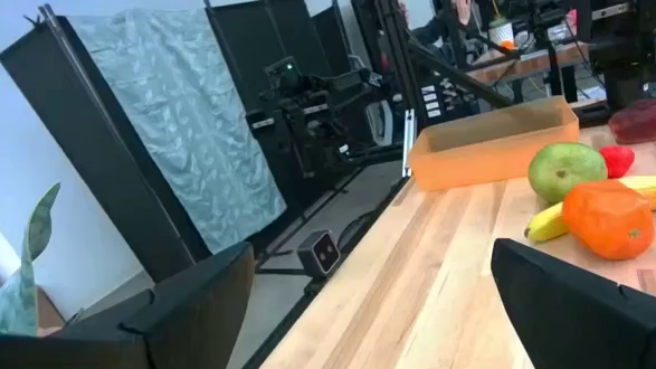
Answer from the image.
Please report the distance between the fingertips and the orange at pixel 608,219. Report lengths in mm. 289 mm
